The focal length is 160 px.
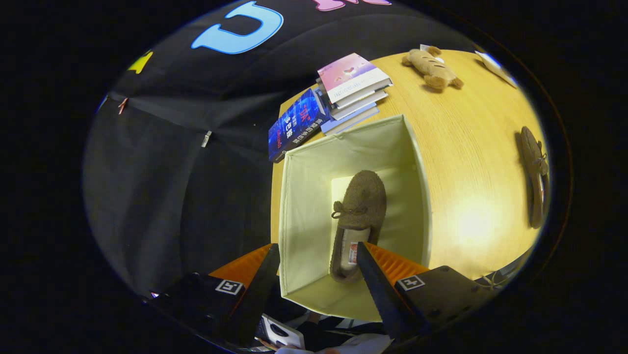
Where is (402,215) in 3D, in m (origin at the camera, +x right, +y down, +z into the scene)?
(0.159, 0.070, 0.272)

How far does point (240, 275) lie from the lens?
0.08 m

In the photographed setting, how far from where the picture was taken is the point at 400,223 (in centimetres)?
27.1

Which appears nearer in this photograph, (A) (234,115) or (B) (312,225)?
(B) (312,225)

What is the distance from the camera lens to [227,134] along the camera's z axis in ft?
2.75

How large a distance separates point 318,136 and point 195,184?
28.32 inches

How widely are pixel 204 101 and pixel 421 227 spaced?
1.06 m

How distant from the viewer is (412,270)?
8.1 cm

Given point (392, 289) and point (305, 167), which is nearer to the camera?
point (392, 289)

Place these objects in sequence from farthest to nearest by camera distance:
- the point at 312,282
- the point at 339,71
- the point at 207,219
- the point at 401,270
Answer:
the point at 207,219, the point at 339,71, the point at 312,282, the point at 401,270

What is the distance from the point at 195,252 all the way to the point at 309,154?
0.83m

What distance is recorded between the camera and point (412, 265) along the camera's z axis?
8.8 cm

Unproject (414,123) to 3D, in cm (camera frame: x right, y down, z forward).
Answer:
(22.2, -15.8, 30.0)

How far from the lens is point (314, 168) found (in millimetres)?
316

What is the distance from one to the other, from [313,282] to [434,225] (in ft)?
0.87

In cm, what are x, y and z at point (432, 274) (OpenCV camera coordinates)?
(6.9, 6.3, 6.2)

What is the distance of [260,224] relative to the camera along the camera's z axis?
878 millimetres

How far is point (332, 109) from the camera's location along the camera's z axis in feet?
1.19

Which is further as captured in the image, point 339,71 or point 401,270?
point 339,71

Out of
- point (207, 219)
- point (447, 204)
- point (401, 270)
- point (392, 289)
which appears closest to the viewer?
point (392, 289)

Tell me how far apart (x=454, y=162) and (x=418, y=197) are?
0.12 meters

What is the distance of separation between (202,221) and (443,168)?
98.6 cm

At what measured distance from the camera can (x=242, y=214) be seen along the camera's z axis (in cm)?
82.7
